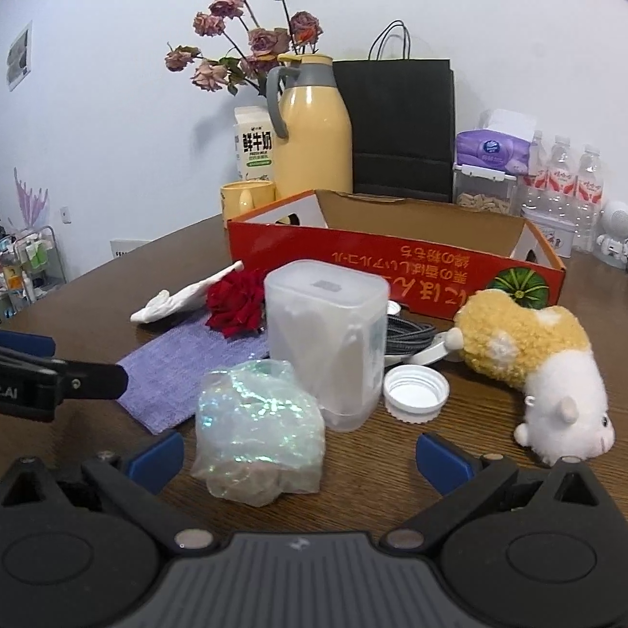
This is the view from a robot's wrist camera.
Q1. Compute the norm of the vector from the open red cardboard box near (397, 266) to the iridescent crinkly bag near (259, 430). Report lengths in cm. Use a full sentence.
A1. A string stretched from the open red cardboard box to the iridescent crinkly bag would measure 21.4 cm.

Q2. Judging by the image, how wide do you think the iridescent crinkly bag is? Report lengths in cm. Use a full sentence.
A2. The physical width of the iridescent crinkly bag comes out to 5.5 cm.

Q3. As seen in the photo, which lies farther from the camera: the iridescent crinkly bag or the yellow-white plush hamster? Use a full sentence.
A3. As for the iridescent crinkly bag and the yellow-white plush hamster, the farther away is the yellow-white plush hamster.

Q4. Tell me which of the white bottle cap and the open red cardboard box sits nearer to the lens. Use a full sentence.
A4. Of the two, the white bottle cap and the open red cardboard box, the one nearest the camera is the white bottle cap.

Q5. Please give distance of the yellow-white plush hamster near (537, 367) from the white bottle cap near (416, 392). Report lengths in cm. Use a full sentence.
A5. A straight line from the yellow-white plush hamster to the white bottle cap would be 8.0 cm long.

